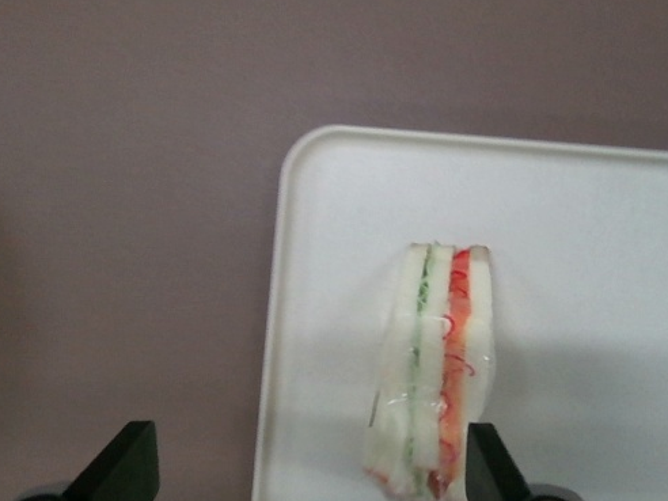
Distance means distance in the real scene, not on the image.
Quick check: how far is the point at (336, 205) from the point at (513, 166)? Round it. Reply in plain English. About 11 cm, straight-line.
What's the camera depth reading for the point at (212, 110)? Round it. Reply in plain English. Somewhere near 33 cm.
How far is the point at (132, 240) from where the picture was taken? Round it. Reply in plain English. That's 34 cm.
